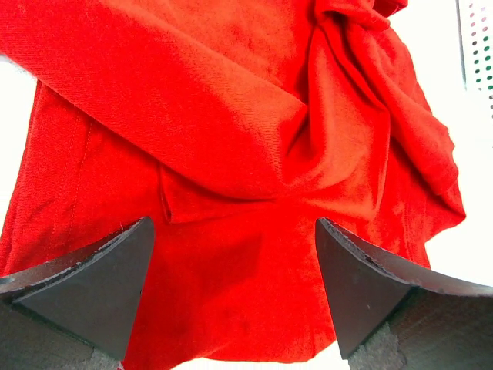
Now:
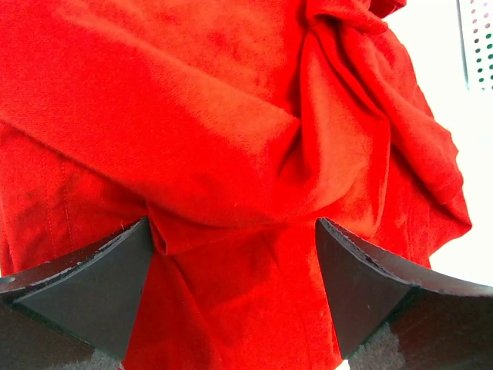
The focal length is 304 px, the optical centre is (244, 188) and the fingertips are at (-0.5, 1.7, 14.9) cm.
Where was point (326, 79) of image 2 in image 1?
[332, 71]
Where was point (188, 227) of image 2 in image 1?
[198, 197]
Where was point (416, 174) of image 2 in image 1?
[414, 165]
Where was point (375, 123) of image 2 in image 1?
[376, 115]
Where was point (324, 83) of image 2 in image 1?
[330, 74]
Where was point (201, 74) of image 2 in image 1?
[223, 57]
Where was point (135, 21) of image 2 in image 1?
[165, 10]
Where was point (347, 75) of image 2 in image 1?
[351, 68]
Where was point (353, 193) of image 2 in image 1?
[354, 179]
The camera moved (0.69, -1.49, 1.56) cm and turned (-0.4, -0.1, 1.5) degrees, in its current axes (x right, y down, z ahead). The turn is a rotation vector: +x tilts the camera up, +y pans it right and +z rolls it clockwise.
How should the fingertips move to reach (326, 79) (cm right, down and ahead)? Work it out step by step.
Same point in image 1: (332, 71)
Lens distortion: small
Without the rotation = (332, 71) rotated by (0.4, 0.1, -1.5) degrees = (330, 66)
Disparity in y = 66 - 79 = -13 px
Pixels from centre = 66 - 188 = -122 px
Depth = (focal length * move down - pixels from centre * move ahead) / disparity = (304 * (-1.49) - (-122) * 1.56) / (-13) = (-452.96 - (-190.32)) / (-13) = -262.64 / (-13) = 20.2 cm
Right of the camera = (x - centre x) * depth / focal length = (326 - 244) * 20.2 / 304 = 5.4 cm
Down from the camera = (y - centre y) * depth / focal length = (79 - 188) * 20.2 / 304 = -7.2 cm
Offset = (right, down, depth) - fingertips = (5.4, -7.2, 20.2) - (-0.5, 1.7, 14.9) = (5.9, -8.9, 5.3) cm
Between the fingers? no
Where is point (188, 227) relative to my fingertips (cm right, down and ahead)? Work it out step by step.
Same point in image 1: (198, 197)
Lens distortion: small
Without the rotation = (198, 197) rotated by (0.4, 0.1, -1.5) degrees = (199, 196)
Disparity in y = 196 - 227 = -31 px
Pixels from centre = 196 - 188 = 8 px
Depth = (focal length * move down - pixels from centre * move ahead) / disparity = (304 * (-1.49) - 8 * 1.56) / (-31) = (-452.96 - 12.48) / (-31) = -465.44 / (-31) = 15.0 cm
Right of the camera = (x - centre x) * depth / focal length = (188 - 244) * 15.0 / 304 = -2.8 cm
Down from the camera = (y - centre y) * depth / focal length = (227 - 188) * 15.0 / 304 = 1.9 cm
Offset = (right, down, depth) - fingertips = (-2.8, 1.9, 15.0) - (-0.5, 1.7, 14.9) = (-2.3, 0.2, 0.1) cm
Between the fingers? maybe
